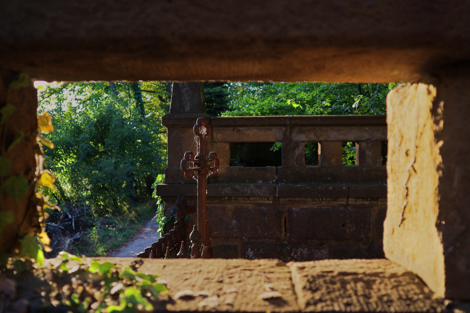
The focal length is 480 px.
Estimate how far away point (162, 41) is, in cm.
254.7
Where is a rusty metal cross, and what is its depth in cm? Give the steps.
Position in the image: (202, 180)
Endpoints: (198, 118), (206, 258)
Apparent size = √((206 − 198)² + (258 − 118)²) = 140 px
Real size ≈ 140.5 cm
Distance from the camera = focal length × real size / apparent size = 480 × 140.5 / 140 = 481.7 cm
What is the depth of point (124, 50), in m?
2.571
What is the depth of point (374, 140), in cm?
581.0
